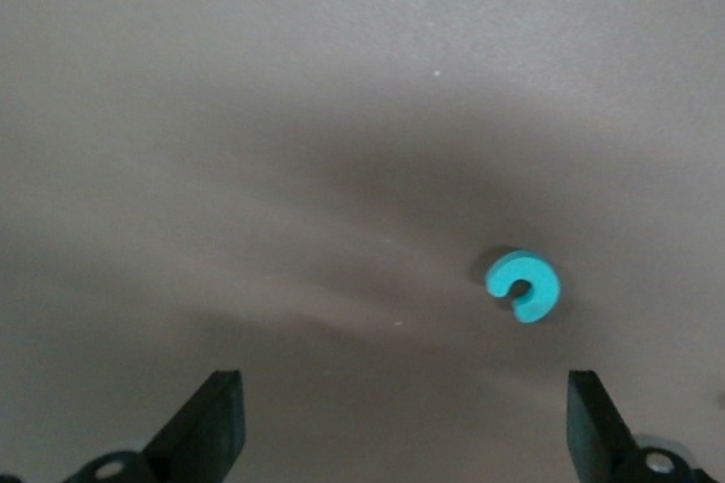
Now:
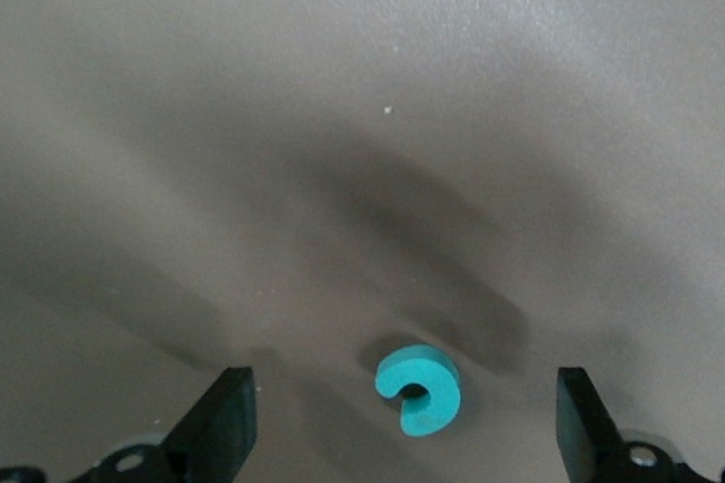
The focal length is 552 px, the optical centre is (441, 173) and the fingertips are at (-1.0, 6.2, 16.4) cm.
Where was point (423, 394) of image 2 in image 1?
[528, 288]
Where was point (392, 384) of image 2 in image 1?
[501, 284]
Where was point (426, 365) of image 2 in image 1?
[528, 264]
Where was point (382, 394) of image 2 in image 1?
[493, 294]
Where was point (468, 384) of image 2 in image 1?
[565, 277]
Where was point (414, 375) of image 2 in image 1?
[520, 273]
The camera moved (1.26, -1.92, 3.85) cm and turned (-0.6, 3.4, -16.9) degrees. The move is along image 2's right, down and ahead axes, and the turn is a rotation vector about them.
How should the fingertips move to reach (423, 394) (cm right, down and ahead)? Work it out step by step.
Same point in image 1: (528, 288)
Lens distortion: small
Without the rotation = (528, 288) rotated by (0.6, -3.4, 16.9) degrees = (459, 297)
Disparity in y = 297 - 394 = -97 px
Pixels from centre = 297 - 173 = 124 px
Depth = (focal length * move down - pixels from centre * move ahead) / disparity = (552 * (-1.92) - 124 * 3.85) / (-97) = (-1059.84 - 477.4) / (-97) = -1537.24 / (-97) = 15.8 cm
Right of the camera = (x - centre x) * depth / focal length = (423 - 441) * 15.8 / 552 = -0.5 cm
Down from the camera = (y - centre y) * depth / focal length = (394 - 173) * 15.8 / 552 = 6.3 cm
Offset = (right, down, depth) - fingertips = (-0.5, 6.3, 15.8) - (-1.0, 6.2, 16.4) = (0.5, 0.1, -0.6) cm
Would the fingertips close on that exact spot? yes
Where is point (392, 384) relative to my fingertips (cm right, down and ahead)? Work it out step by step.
Same point in image 1: (501, 284)
Lens distortion: small
Without the rotation = (501, 284) rotated by (0.6, -3.4, 16.9) degrees = (435, 286)
Disparity in y = 286 - 384 = -98 px
Pixels from centre = 286 - 173 = 113 px
Depth = (focal length * move down - pixels from centre * move ahead) / disparity = (552 * (-1.92) - 113 * 3.85) / (-98) = (-1059.84 - 435.05) / (-98) = -1494.89 / (-98) = 15.3 cm
Right of the camera = (x - centre x) * depth / focal length = (392 - 441) * 15.3 / 552 = -1.4 cm
Down from the camera = (y - centre y) * depth / focal length = (384 - 173) * 15.3 / 552 = 5.8 cm
Offset = (right, down, depth) - fingertips = (-1.4, 5.8, 15.3) - (-1.0, 6.2, 16.4) = (-0.4, -0.4, -1.1) cm
Would the fingertips close on that exact spot? yes
